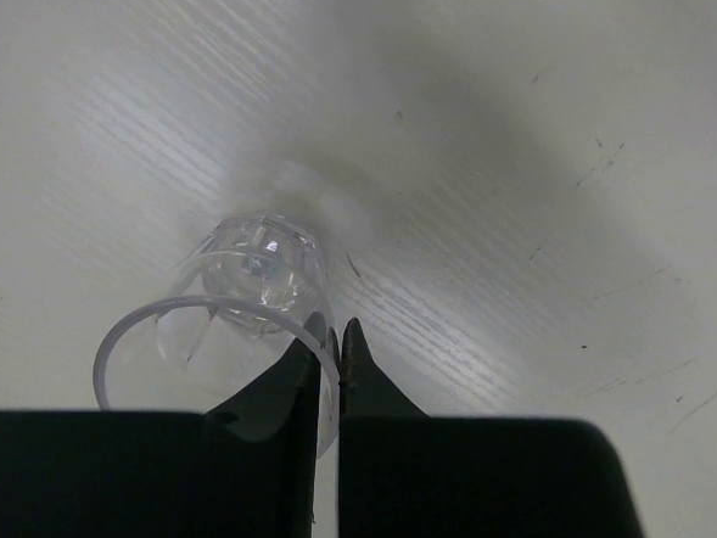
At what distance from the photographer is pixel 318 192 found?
168mm

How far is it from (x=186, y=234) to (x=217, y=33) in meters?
0.070

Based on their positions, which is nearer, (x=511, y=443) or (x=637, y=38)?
(x=511, y=443)

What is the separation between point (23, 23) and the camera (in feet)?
0.463

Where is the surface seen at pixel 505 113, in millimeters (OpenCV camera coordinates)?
(47, -50, 154)

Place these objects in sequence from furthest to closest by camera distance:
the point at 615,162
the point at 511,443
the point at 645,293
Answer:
the point at 645,293 → the point at 615,162 → the point at 511,443

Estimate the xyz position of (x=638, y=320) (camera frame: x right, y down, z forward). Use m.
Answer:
(0.114, 0.021, 0.195)

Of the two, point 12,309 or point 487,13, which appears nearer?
point 487,13

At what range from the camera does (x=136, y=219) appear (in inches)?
6.79

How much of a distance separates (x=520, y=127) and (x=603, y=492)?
14.4 cm

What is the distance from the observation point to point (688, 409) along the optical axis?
0.220 meters

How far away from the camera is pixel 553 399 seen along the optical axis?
21.7cm

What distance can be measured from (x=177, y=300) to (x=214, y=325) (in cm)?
1.9

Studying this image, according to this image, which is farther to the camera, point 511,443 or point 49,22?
point 49,22

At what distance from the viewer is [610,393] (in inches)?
8.48

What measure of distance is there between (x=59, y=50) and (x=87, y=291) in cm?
9.0

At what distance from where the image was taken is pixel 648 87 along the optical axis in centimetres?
14.9

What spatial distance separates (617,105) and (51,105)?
182mm

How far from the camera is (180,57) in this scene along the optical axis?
145 mm

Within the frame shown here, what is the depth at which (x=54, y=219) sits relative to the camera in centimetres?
17.3

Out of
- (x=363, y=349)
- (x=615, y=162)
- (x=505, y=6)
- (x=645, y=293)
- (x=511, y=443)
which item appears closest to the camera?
(x=511, y=443)

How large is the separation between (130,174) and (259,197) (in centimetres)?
4.5

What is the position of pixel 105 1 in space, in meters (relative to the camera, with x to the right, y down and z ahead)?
(-0.074, -0.078, 0.138)
